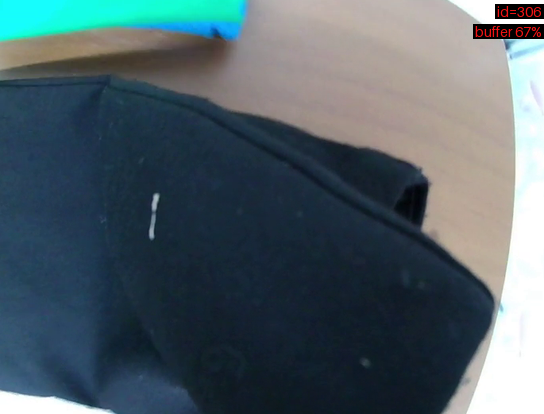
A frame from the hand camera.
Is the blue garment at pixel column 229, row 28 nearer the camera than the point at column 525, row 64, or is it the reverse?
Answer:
The blue garment at pixel column 229, row 28.
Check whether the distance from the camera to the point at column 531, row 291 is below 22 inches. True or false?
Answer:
True.
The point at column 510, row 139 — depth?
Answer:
Roughly 12.3 inches.
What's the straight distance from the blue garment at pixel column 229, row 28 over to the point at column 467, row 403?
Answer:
Roughly 17.8 inches.
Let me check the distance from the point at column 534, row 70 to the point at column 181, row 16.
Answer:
Roughly 18.4 inches.
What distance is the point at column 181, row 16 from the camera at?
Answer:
Roughly 7.2 inches.
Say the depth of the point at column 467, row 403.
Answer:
Roughly 11.6 inches.
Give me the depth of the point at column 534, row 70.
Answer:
Roughly 13.0 inches.
